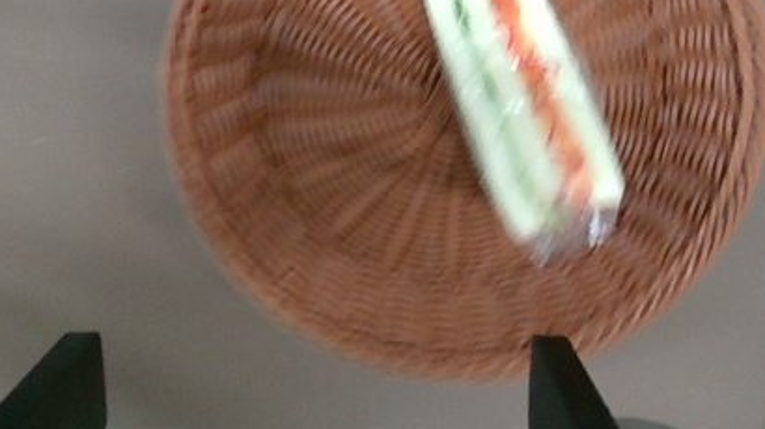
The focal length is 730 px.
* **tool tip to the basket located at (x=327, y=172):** 10 inches
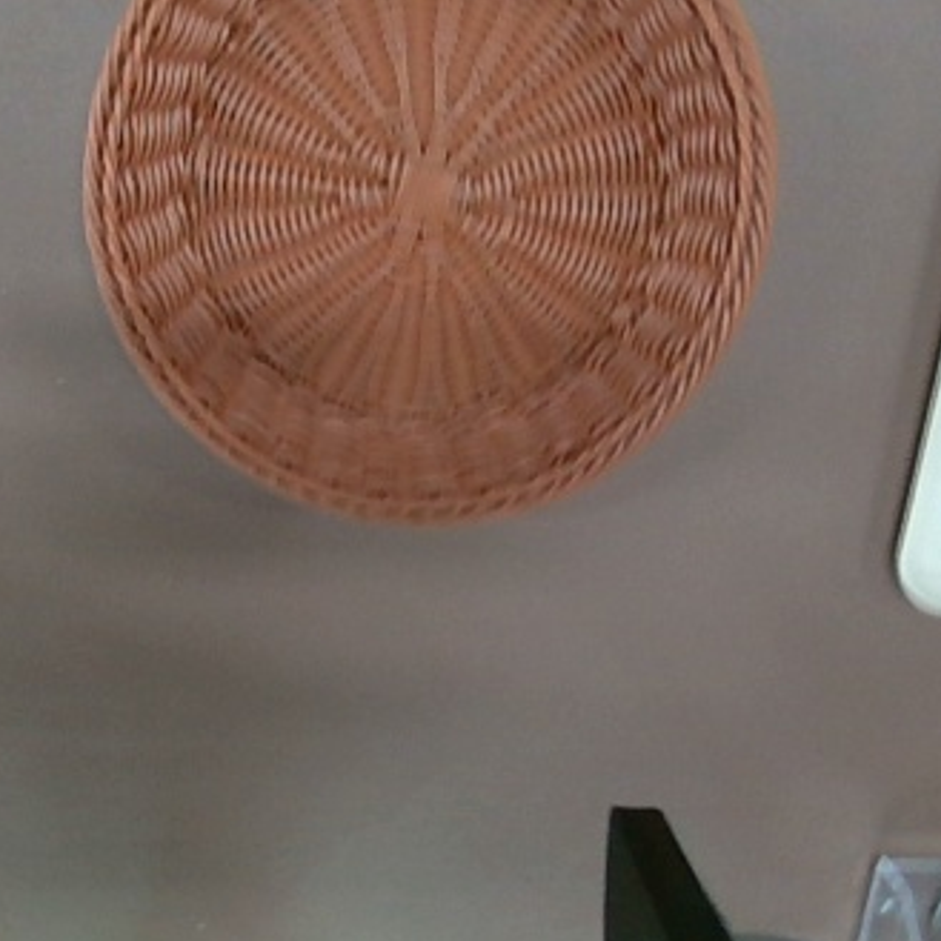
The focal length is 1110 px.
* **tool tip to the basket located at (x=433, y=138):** 16 inches
